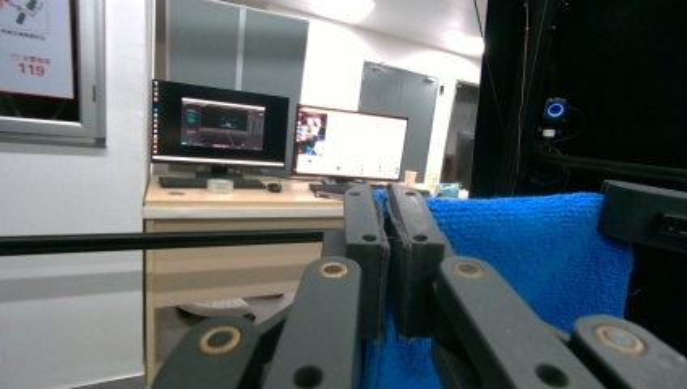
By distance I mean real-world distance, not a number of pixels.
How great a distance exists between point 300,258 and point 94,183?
31.83 inches

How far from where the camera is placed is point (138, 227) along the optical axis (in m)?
1.188

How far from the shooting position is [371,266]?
0.262ft

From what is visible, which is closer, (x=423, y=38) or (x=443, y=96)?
(x=423, y=38)

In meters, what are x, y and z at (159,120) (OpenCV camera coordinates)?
(-0.799, -0.321, 1.515)

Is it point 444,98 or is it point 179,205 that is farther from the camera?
point 444,98

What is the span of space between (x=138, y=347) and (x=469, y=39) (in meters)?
4.573

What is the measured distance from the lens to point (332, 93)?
160.31 inches

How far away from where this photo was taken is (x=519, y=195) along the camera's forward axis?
1503mm

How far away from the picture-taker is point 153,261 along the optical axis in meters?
1.271

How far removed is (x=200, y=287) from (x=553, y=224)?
142.9 cm

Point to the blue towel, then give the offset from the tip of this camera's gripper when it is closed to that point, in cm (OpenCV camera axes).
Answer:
(519, 250), offset (6.2, 1.5, 2.9)

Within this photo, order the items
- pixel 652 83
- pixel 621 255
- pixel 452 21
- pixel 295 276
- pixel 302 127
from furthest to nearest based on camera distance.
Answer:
1. pixel 452 21
2. pixel 302 127
3. pixel 295 276
4. pixel 652 83
5. pixel 621 255

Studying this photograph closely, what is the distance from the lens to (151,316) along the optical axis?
1.290 m

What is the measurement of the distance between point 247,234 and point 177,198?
0.398 meters

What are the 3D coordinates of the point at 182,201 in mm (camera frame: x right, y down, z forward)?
(-580, 25, 1258)

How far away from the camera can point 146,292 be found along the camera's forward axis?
1.266 m

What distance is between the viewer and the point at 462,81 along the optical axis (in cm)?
514.1
